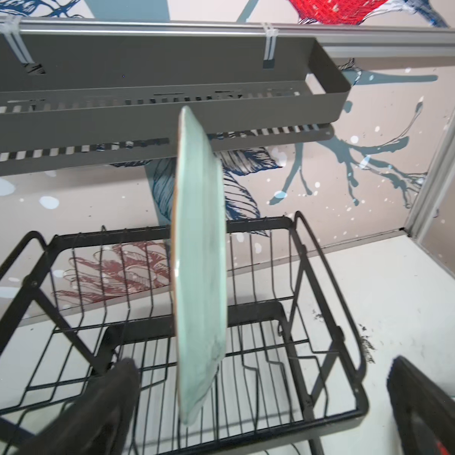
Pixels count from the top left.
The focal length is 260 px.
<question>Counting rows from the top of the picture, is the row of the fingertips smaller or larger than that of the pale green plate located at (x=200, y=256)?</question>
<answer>Larger</answer>
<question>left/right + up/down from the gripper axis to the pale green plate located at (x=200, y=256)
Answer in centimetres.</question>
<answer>Left: 2.6 centimetres, up: 2.4 centimetres</answer>
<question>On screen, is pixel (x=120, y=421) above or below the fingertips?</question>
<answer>Below</answer>
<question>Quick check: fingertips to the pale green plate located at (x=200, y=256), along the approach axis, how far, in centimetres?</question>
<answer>3.5 centimetres</answer>
